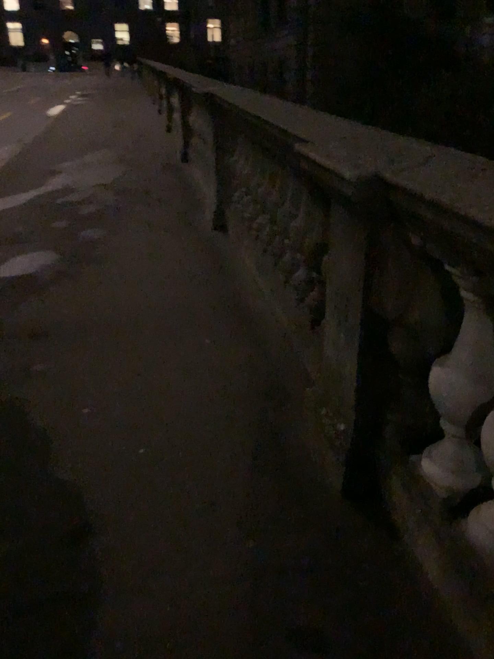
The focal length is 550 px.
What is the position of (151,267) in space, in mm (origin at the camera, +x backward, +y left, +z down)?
(-3943, 679, -393)

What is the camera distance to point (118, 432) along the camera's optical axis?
2.21 meters

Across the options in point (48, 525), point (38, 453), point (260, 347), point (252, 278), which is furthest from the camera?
point (252, 278)

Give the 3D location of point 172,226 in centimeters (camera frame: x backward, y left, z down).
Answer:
(-490, 66, -86)

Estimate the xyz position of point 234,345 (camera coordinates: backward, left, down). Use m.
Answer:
(-2.85, 0.06, 0.12)

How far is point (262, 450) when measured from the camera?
82.4 inches

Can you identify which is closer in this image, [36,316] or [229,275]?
[36,316]

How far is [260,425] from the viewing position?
223 cm

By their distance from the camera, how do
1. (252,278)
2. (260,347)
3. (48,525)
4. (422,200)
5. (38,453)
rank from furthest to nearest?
(252,278) > (260,347) > (38,453) > (48,525) > (422,200)

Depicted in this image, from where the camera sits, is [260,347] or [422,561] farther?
[260,347]

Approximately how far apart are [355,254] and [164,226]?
11.6ft

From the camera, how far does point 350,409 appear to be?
188 cm

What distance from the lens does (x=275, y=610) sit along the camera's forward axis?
4.82 ft

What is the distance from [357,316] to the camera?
1.69 m

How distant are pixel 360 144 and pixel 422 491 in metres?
1.14

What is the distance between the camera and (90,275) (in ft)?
12.7

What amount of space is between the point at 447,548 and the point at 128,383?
62.6 inches

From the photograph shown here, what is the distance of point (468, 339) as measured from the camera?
1.36 meters

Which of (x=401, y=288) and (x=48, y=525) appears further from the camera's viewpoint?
(x=48, y=525)

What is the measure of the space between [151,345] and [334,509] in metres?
1.43

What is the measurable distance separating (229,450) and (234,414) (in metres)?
0.23

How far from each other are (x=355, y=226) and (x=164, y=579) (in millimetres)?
1159

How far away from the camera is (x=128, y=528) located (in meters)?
1.76
